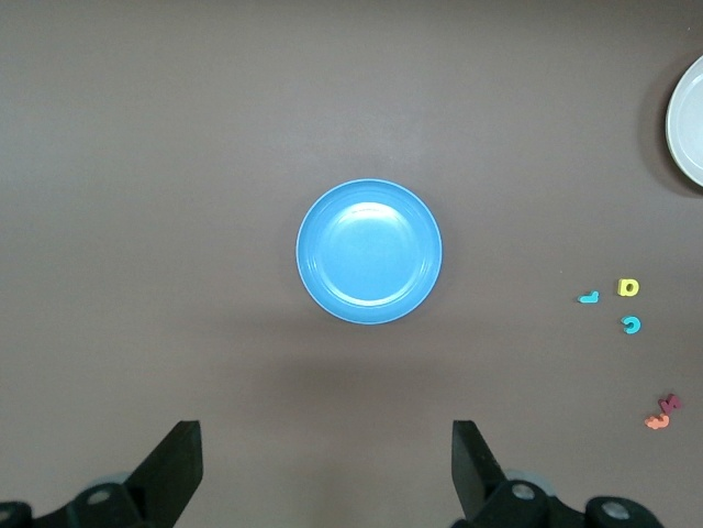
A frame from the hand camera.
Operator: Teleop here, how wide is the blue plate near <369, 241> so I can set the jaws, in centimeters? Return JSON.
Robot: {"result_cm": 19.5}
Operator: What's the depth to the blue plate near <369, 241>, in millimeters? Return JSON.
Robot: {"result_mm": 590}
